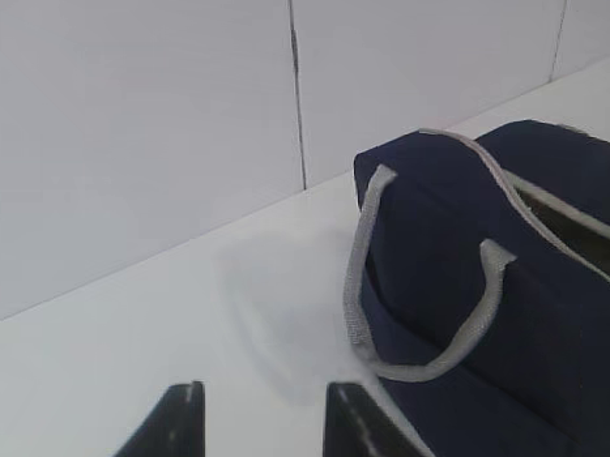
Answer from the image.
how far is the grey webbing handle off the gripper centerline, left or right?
right by 127 mm
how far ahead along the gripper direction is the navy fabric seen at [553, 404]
188 mm
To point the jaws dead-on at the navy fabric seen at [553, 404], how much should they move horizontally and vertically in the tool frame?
right by 153 mm, down by 119 mm
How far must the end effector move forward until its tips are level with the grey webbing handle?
222 mm
